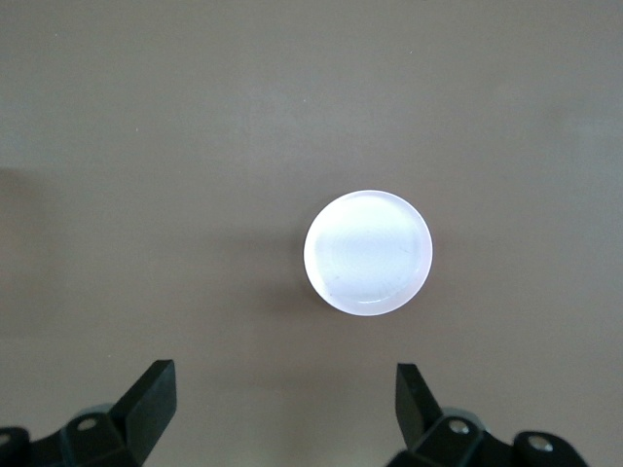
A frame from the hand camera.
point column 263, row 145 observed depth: 536 mm
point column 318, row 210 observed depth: 550 mm
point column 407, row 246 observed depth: 556 mm
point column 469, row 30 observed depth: 514 mm
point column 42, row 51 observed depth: 515 mm
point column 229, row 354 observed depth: 581 mm
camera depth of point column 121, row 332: 575 mm
